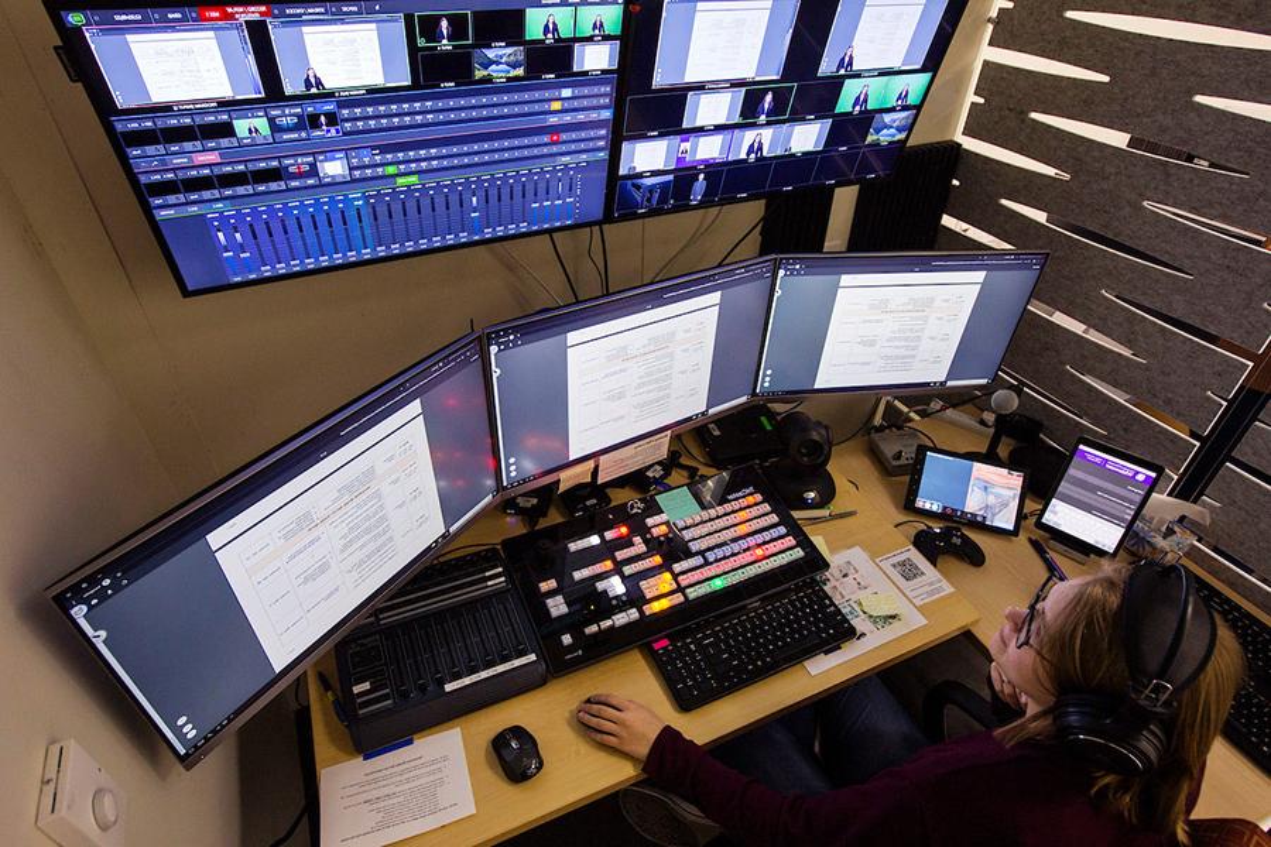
(1) How far is the headphone headband seen at (1153, 672) from me, looking through this camera? Tell me briefly.
Solution: 778 mm or so.
(2) Figure out the length of the headphone headband seen at (1153, 672). Tell me briefly.
Solution: 193 mm, roughly.
(3) Distance from camera: which is greater, the curved computer monitor seen at (285, 552) or the white paper on desk seen at (856, 603)? Tell me briefly.
Solution: The white paper on desk.
